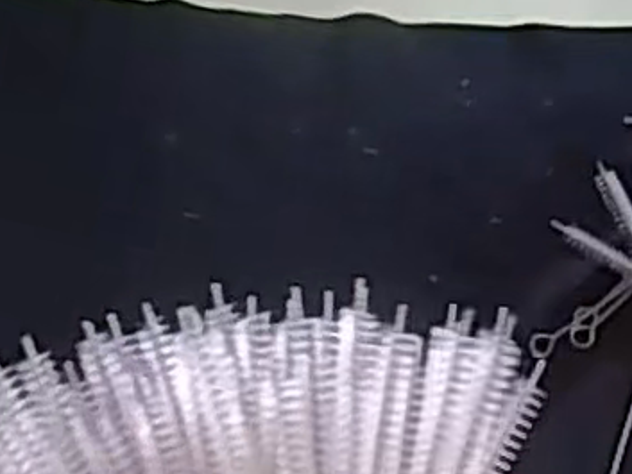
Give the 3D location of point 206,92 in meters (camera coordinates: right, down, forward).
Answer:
(-0.059, -0.078, 0.633)

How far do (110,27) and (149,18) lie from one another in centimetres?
2.3

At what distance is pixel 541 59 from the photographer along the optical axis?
24.82 inches

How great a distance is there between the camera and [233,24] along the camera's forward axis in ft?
2.148

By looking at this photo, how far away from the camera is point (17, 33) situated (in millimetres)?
655

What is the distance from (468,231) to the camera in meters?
0.575

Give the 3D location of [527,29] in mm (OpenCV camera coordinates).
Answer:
(113, -112, 650)

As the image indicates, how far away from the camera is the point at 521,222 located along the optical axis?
1.873ft

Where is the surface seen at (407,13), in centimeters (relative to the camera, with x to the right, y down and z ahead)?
(5.0, -12.3, 65.8)

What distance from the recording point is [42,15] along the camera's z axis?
26.21 inches

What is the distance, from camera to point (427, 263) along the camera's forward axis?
0.567 m

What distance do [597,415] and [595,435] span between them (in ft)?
0.034

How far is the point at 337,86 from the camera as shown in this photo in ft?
2.066

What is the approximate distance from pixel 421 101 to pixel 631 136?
10.5 cm

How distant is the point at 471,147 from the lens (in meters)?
0.602
